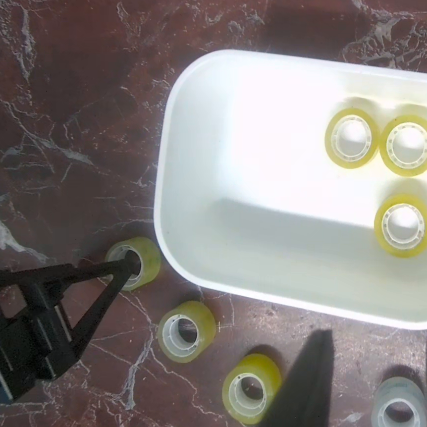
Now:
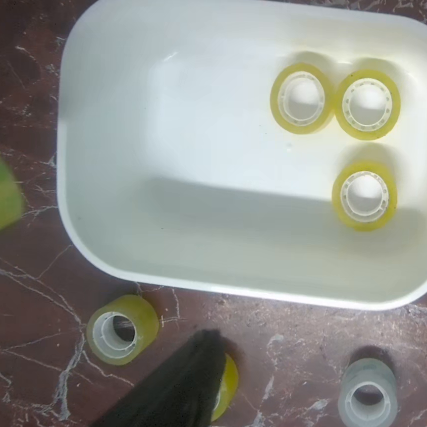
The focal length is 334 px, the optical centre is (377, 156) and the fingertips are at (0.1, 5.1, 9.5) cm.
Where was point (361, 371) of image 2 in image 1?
[393, 388]
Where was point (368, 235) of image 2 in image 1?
[405, 261]
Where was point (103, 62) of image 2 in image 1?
[195, 105]
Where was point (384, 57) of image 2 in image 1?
[424, 104]
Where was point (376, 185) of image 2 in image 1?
[413, 216]
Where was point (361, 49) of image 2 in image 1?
[404, 97]
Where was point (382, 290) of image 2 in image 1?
[416, 312]
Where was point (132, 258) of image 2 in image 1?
[205, 268]
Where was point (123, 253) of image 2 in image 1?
[198, 263]
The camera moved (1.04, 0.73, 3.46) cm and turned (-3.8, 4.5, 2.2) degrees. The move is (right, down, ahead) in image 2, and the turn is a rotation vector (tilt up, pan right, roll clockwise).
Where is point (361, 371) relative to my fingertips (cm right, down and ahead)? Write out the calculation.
In image 1: (393, 388)
Lens distortion: small, but non-square pixels can throw off triangulation
Depth by eye ≈ 26.5 cm
Right of the camera ≈ -1.3 cm
Down from the camera ≈ 15.9 cm
Offset = (right, down, depth) - fingertips = (-1.3, 15.9, 26.5) - (0.1, 5.1, 9.5) = (-1.4, 10.8, 17.0) cm
Between the fingers? no
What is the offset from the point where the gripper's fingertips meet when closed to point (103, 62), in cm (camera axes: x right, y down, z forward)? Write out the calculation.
In image 1: (195, 105)
Lens distortion: small
With the camera's turn undone = (195, 105) rotated by (3.8, -4.5, -2.2) degrees = (154, 87)
Shift in x = 154 - 103 = 51 px
Pixels from centre = 154 - 377 = -223 px
Depth = (focal length * move right - pixels from centre * move ahead) / shift = (334 * 1.04 - (-223) * 3.46) / 51 = (347.36 - (-771.58)) / 51 = 1118.94 / 51 = 21.9 cm
Right of the camera ≈ -18.0 cm
Down from the camera ≈ -5.8 cm
Offset = (right, down, depth) - fingertips = (-18.0, -5.8, 21.9) - (0.1, 5.1, 9.5) = (-18.1, -10.9, 12.4) cm
Between the fingers? no
